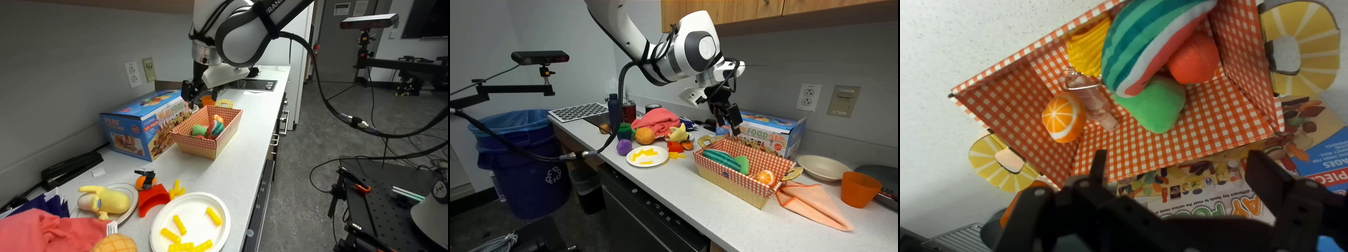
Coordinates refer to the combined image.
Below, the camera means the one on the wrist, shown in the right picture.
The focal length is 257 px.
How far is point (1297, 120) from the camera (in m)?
0.291
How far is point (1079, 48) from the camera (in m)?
0.275
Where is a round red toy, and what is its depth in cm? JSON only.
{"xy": [1196, 59], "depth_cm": 24.0}
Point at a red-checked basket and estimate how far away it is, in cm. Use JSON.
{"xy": [1201, 115], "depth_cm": 29.5}
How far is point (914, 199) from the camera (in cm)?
56.6
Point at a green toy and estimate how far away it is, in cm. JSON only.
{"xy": [1160, 105], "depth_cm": 27.3}
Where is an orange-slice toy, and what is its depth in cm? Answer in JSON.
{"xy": [1064, 117], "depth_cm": 29.6}
